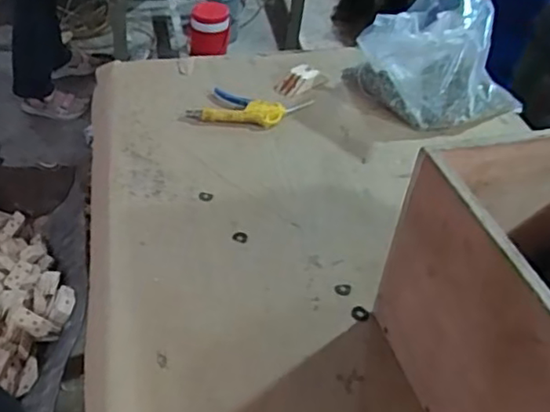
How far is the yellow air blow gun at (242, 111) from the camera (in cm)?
97.6
